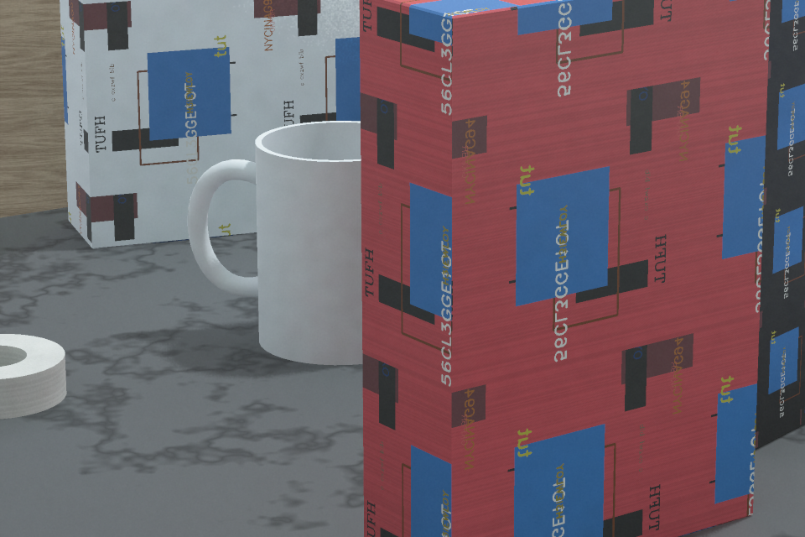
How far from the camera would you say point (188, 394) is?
4.262 feet

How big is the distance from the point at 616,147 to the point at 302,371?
313 mm

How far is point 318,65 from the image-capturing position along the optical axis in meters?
1.541

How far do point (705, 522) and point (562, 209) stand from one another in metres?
0.163

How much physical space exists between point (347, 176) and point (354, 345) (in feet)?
0.272

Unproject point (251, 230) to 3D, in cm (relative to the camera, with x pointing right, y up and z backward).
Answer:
(-8.4, 2.1, -155.4)

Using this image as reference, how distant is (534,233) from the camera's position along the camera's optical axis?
3.436ft

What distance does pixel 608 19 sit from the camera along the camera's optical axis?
1044mm

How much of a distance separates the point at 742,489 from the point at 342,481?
6.71 inches

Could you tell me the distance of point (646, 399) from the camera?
1.101 meters

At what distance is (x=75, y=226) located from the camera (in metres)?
1.563

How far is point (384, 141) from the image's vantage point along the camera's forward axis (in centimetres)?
104.9

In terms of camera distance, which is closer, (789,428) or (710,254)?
(710,254)

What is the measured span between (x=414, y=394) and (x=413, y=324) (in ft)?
0.091

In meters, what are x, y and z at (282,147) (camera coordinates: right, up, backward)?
(-0.059, 0.059, -1.374)

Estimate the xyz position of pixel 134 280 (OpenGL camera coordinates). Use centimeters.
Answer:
(-14.0, -0.6, -147.2)

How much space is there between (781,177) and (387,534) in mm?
245

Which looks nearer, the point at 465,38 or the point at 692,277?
the point at 465,38

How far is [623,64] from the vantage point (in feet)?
3.457

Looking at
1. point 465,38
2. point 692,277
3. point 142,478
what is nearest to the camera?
point 465,38

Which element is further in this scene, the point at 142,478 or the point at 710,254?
the point at 142,478

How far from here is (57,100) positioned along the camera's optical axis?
4.240 meters

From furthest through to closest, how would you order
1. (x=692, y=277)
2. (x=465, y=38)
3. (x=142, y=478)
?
1. (x=142, y=478)
2. (x=692, y=277)
3. (x=465, y=38)
